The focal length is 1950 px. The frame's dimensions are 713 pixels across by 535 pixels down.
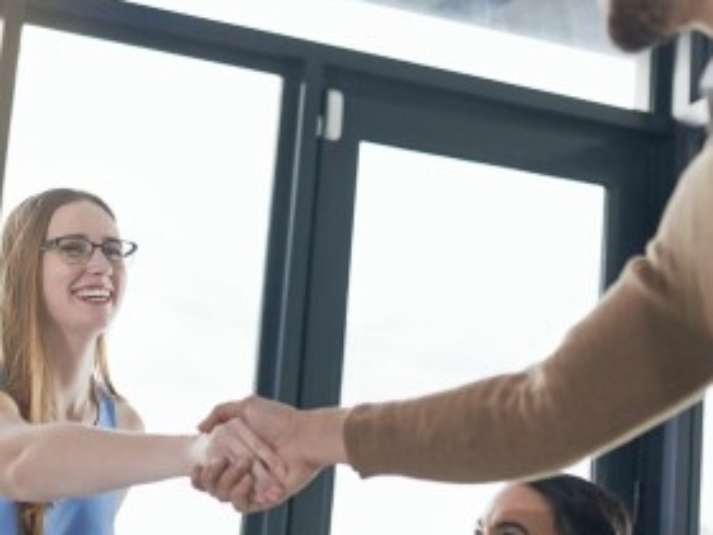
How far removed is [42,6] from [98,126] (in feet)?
0.86

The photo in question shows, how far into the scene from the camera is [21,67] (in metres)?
3.99

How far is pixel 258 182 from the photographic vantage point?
4153 mm

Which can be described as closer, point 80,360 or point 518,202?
point 80,360

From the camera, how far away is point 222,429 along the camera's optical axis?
250cm

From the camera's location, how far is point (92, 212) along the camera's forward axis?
3445 millimetres

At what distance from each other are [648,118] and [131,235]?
4.20ft

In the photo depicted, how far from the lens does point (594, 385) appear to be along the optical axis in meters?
1.72

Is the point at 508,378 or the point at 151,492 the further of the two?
the point at 151,492

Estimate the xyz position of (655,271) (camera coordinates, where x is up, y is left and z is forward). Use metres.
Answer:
(0.00, -0.25, 1.64)

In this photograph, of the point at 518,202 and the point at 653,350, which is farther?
the point at 518,202

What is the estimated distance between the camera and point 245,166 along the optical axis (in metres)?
4.16

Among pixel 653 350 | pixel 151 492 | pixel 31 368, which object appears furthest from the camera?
pixel 151 492

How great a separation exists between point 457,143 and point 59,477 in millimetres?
1739

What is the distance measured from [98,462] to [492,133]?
1789mm

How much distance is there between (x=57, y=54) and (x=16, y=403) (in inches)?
42.3

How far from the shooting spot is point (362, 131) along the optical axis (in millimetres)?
4232

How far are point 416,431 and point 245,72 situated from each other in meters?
2.39

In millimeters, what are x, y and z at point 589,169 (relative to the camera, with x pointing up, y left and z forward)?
(227, -536, 4485)

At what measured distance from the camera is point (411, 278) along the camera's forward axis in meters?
4.26

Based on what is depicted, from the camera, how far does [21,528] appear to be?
10.5 feet

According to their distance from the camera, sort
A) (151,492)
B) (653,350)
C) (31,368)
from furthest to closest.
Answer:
(151,492) > (31,368) > (653,350)

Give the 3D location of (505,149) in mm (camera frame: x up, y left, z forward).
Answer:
(267, -334, 4390)
